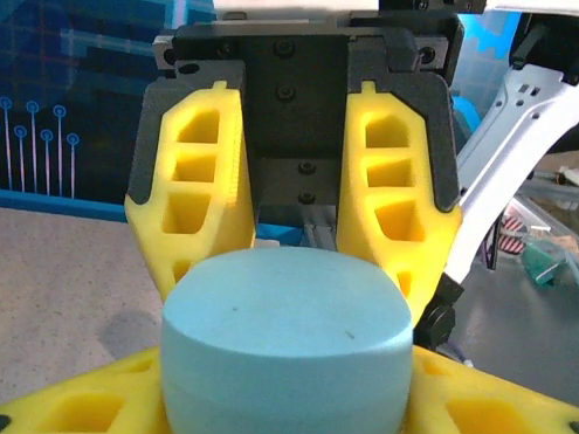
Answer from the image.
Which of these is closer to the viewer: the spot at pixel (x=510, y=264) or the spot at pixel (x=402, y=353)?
The spot at pixel (x=402, y=353).

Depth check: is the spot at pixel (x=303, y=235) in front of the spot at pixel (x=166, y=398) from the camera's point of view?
No.

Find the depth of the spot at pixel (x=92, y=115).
641 millimeters.

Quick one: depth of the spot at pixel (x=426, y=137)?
110 millimeters.

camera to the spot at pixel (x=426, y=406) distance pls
66 millimeters.

